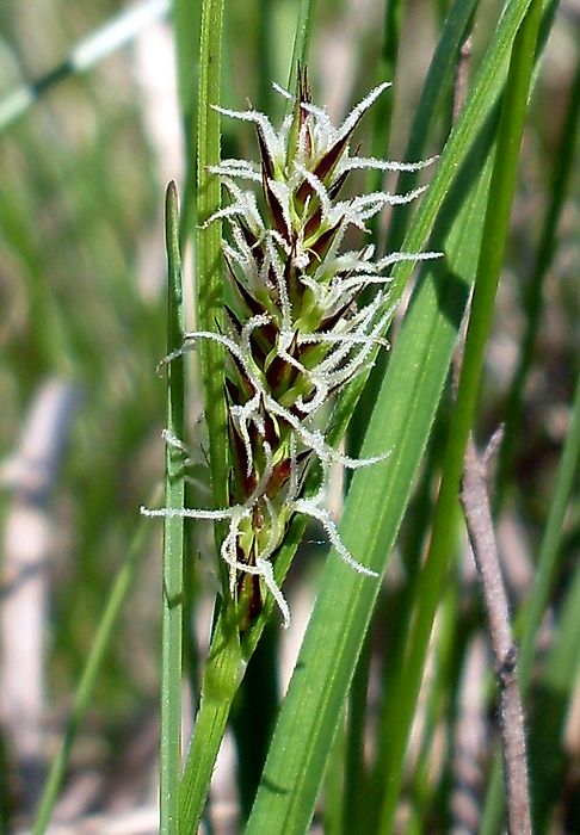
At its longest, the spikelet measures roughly 1 in.
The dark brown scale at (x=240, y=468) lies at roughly 3 in from the camera.
